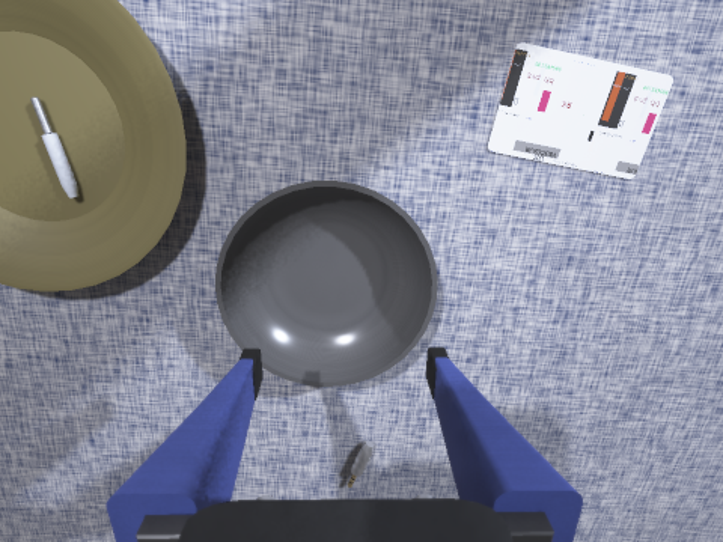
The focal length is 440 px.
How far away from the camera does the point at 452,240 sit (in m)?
0.257

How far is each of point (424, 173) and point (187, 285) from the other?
0.152 meters

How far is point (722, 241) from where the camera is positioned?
26.7 centimetres

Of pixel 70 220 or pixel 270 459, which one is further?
pixel 270 459

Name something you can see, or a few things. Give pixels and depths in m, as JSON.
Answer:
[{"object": "plug", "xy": [360, 461], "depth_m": 0.298}, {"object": "card", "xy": [577, 112], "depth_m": 0.236}, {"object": "bowl", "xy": [326, 283], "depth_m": 0.258}]

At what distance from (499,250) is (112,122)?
0.223 m

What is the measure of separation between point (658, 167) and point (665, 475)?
22.7cm

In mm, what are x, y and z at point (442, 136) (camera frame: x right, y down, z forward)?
(43, -73, 237)

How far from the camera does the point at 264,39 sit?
0.709 ft

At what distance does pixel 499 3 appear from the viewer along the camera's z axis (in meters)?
0.218

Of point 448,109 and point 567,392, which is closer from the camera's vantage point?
point 448,109

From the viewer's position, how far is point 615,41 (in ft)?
0.743

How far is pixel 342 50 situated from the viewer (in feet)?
0.722

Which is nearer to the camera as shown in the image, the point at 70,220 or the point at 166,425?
the point at 70,220

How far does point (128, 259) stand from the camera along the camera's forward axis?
232 millimetres

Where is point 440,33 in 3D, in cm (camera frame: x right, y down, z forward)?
(3.9, -11.9, 22.0)

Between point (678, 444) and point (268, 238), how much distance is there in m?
0.319

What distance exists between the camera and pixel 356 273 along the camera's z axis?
10.10 inches
